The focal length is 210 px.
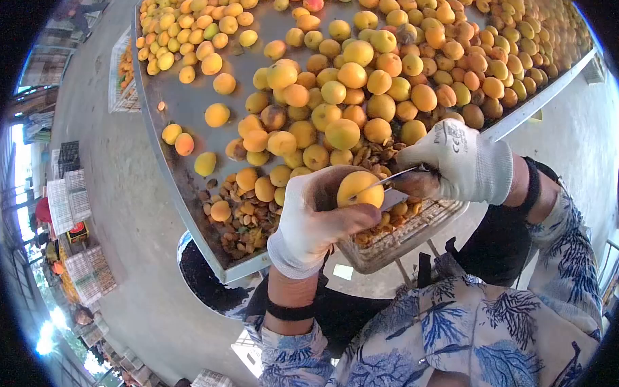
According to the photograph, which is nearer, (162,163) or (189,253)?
(162,163)

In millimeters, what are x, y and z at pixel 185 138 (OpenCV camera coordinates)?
(-254, -111, 361)

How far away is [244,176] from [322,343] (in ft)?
1.02

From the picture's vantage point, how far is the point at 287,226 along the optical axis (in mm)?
199

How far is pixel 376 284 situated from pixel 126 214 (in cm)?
160.9

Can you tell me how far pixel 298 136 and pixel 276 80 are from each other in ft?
0.30

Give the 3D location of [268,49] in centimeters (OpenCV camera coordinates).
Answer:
(-7.4, -25.1, 29.7)

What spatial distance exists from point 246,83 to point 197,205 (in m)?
0.27

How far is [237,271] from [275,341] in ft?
0.53

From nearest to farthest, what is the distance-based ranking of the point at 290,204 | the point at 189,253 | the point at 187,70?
the point at 290,204, the point at 187,70, the point at 189,253

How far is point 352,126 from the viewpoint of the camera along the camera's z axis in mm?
264

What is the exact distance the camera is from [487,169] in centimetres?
14.2

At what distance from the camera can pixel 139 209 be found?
1.00 m

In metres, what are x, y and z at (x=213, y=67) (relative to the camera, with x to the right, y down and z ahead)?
(-0.189, -0.242, 0.319)

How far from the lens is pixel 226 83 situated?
318 mm

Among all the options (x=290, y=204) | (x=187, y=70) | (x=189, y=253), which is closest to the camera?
(x=290, y=204)

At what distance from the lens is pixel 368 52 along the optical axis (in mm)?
240

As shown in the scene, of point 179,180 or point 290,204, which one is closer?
point 290,204

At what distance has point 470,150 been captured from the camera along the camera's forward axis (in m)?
0.15

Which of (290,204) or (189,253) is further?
(189,253)

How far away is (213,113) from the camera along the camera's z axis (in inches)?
13.02

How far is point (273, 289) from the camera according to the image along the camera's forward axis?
0.733 ft

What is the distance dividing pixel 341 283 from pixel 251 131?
2.507 ft
